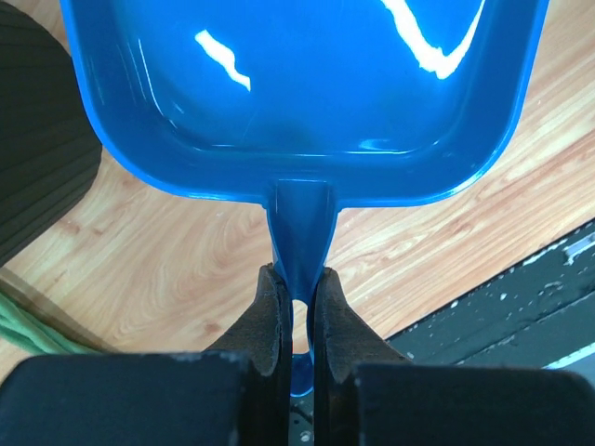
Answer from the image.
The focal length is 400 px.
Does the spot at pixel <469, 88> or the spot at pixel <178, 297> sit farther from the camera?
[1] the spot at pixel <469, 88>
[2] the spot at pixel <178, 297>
2

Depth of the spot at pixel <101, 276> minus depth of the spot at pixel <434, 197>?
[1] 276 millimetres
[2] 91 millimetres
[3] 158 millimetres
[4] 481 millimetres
1

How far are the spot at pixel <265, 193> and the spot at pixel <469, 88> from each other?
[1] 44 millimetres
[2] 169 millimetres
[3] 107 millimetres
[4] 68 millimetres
4

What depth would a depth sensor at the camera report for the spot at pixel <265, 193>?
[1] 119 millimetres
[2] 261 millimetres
1

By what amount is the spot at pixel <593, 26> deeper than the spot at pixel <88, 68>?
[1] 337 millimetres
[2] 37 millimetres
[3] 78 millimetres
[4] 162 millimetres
4

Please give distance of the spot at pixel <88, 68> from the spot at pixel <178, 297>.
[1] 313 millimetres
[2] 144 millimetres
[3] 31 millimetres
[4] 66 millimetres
1

